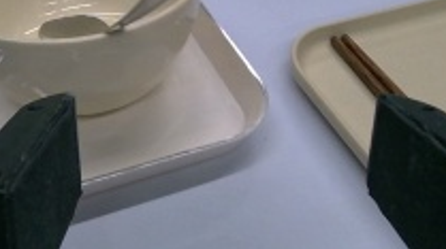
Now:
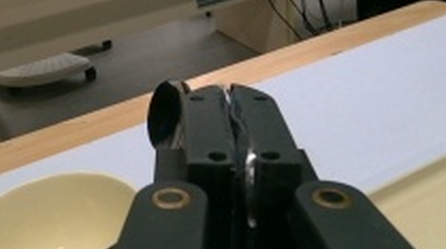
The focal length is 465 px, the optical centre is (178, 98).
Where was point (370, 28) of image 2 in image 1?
out of view
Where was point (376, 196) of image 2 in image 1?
[431, 3]
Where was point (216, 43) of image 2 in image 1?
out of view
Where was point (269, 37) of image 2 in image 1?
out of view
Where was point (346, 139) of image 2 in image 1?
out of view
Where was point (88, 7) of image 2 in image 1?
out of view
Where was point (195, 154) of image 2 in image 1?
on the gripper
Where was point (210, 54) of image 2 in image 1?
out of view
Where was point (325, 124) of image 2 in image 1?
out of view
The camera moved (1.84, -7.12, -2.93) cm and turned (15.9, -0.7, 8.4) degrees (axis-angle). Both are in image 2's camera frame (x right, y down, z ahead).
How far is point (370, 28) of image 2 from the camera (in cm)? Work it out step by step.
Same point in image 1: out of view, so can't triangulate
Depth ≈ 66.4 cm
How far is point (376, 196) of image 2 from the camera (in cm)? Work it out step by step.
Same point in image 1: (431, 3)
Lens distortion: small
With the camera's turn undone = (431, 3) rotated by (-15.9, 0.7, -8.4) degrees = (424, 97)
Shift in y = 97 - 196 = -99 px
Pixels from centre = 97 - 98 = -1 px
Depth = (focal length * move down - pixels from centre * move ahead) / shift = (465 * (-7.12) - (-1) * (-2.93)) / (-99) = (-3310.8 - 2.93) / (-99) = -3313.73 / (-99) = 33.5 cm
